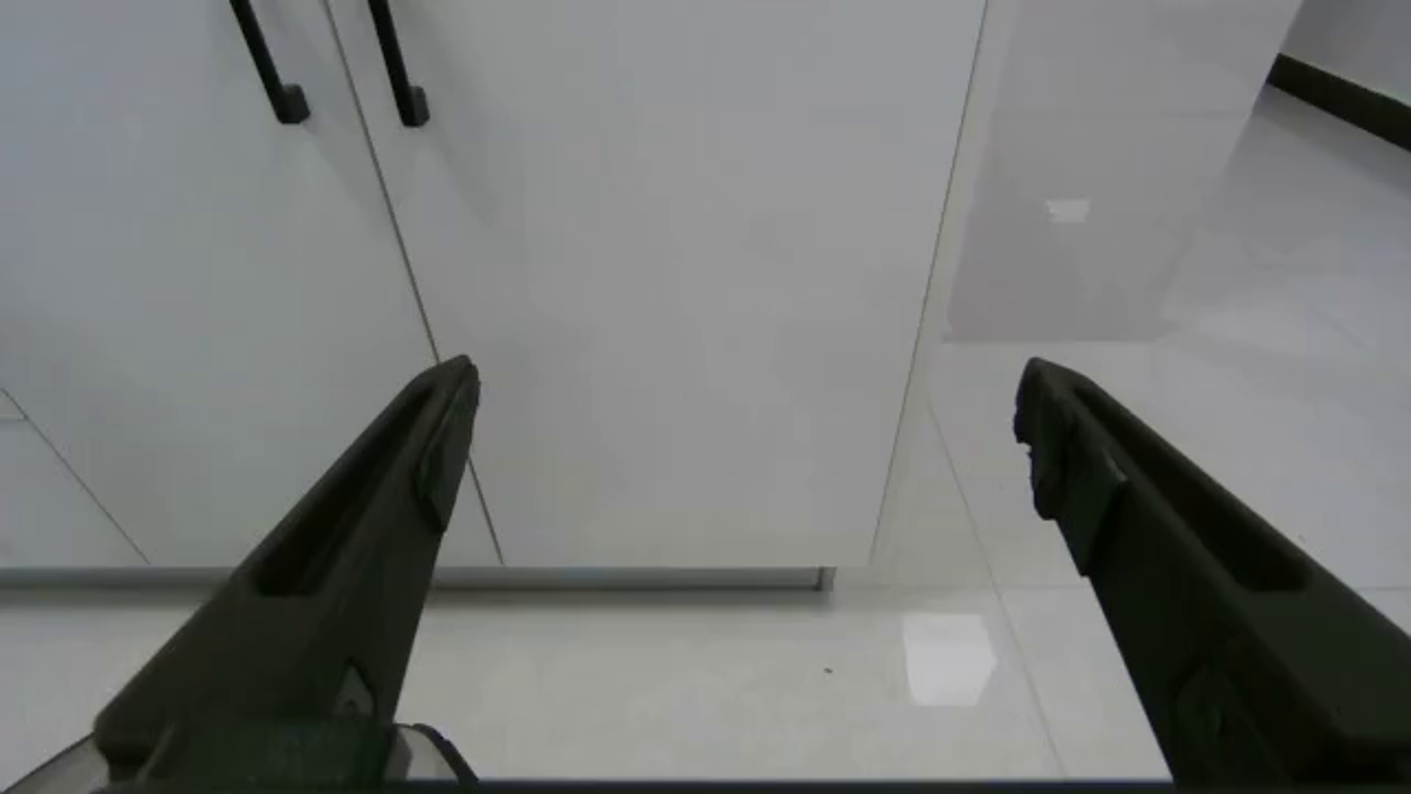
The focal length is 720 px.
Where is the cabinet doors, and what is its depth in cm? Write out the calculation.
Position in the image: (660, 263)
Edge pixels: (417, 283), (927, 283)
Size in pixels = 927 - 417 = 510 px
Real size: about 37.2 cm
Depth = focal length * real size / size in pixels = 720 * 37.2 / 510 = 52.5 cm
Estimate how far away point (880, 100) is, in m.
0.433
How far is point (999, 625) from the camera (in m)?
0.772
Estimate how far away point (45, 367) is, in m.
0.599
